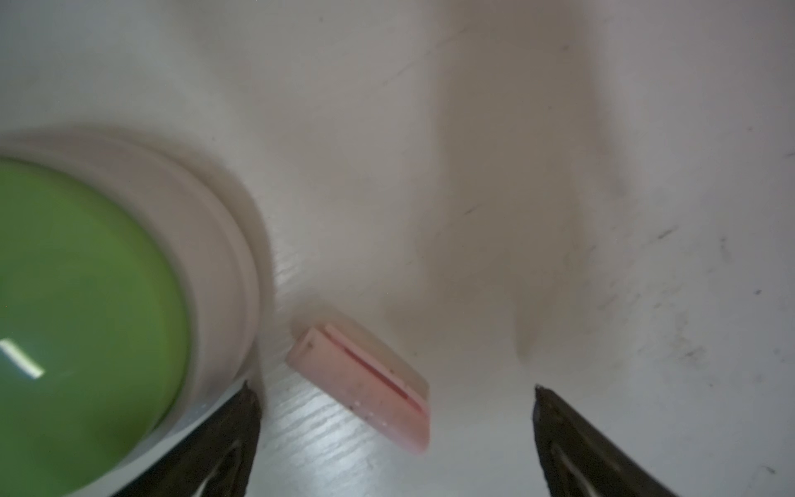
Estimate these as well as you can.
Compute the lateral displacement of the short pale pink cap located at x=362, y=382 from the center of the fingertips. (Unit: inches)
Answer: Left: 0.4 inches
